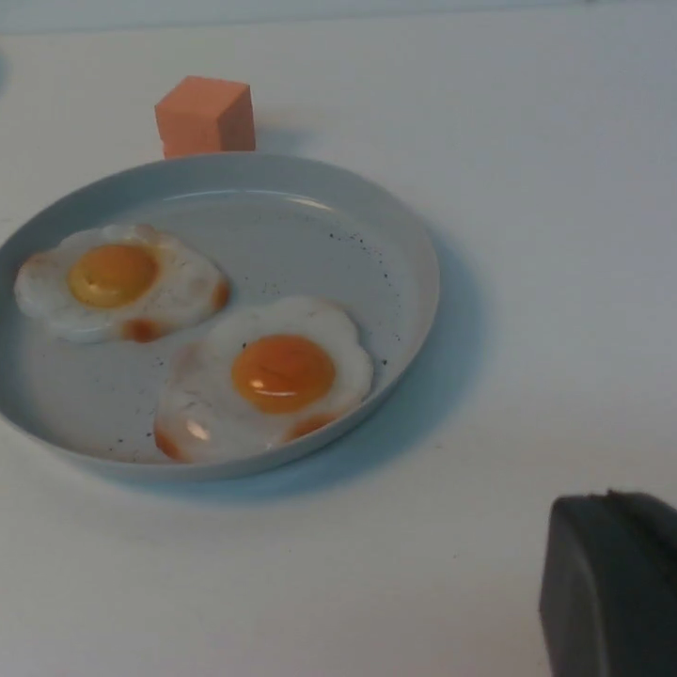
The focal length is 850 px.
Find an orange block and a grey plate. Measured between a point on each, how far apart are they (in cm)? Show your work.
Orange block: pixel (206, 109), depth ≈ 40.0 cm
Grey plate: pixel (302, 228), depth ≈ 37.9 cm
Gap across the image ≈ 7.4 cm
Depth gap = 40.0 − 37.9 = 2.1 cm
Total distance = √(gap across the image² + depth gap²) = √(7.4² + 2.1²) = 7.7 cm
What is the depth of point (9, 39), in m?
0.572
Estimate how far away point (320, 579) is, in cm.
25.9
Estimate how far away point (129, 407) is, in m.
0.312
